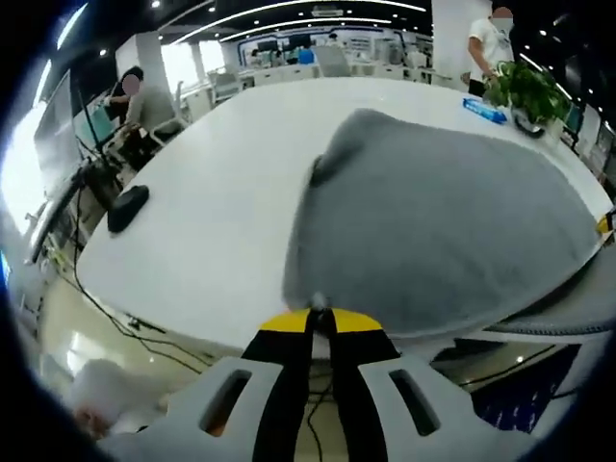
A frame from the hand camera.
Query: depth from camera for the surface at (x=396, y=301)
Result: approx. 122 mm
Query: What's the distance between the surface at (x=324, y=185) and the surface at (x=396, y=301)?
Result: approx. 137 mm
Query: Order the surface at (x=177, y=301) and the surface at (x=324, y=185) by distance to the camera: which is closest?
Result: the surface at (x=177, y=301)
